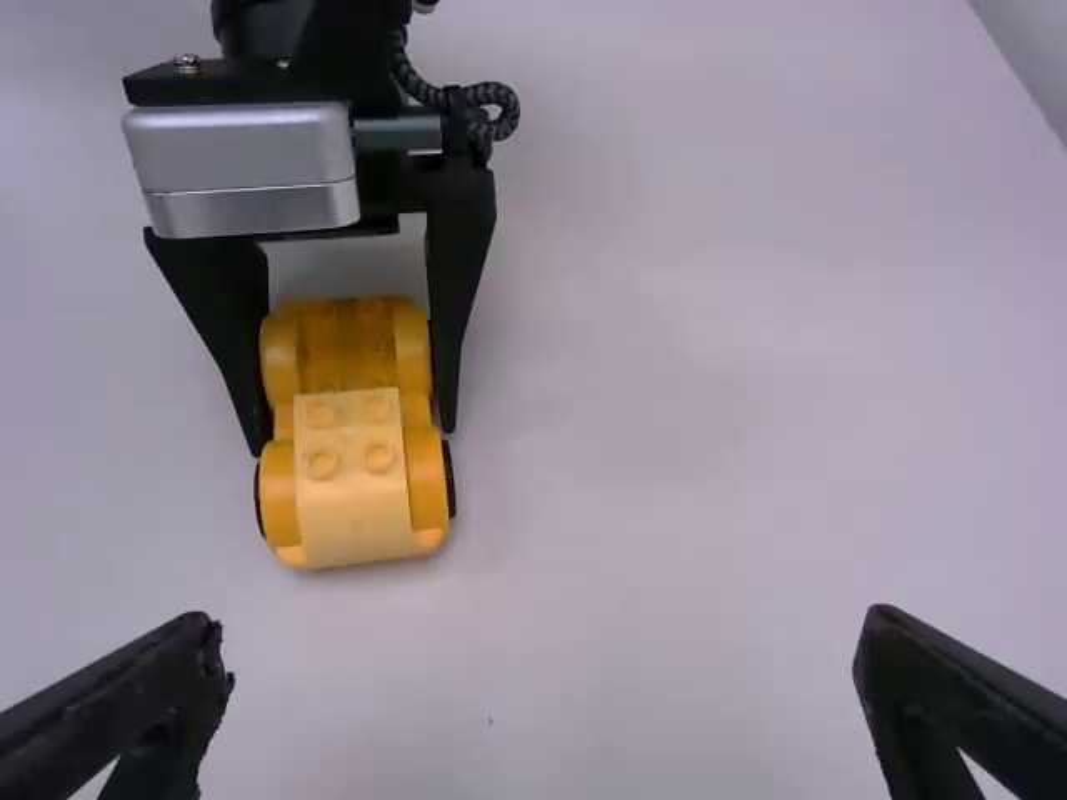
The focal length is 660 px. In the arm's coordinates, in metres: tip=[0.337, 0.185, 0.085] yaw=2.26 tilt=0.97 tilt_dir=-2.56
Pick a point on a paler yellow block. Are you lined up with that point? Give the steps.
Paler yellow block: at (354, 475)
Where the gripper would land if lowered straight down: (482, 712)
Gap right in the image ≈ -0.043 m
Gap up in the image ≈ 0.060 m
Image right, in the arm's axes = (cos(yaw), sin(yaw)) = (cos(2.26), sin(2.26)) = (-0.636, 0.772)
Image up, in the arm's axes = (-sin(yaw), cos(yaw)) = (-0.772, -0.636)
Move = gap right × image right + gap up × image up = -0.043 × (-0.636, 0.772) + 0.060 × (-0.772, -0.636) = (-0.019, -0.071) m
Target = tip + move = (0.337, 0.185) + (-0.019, -0.071) = (0.318, 0.114) m
Distance to move = √((-0.019)² + (-0.071)²) = 0.073 m
Lined up (within 0.02 m)? 0.073 ≥ 0.02, so no
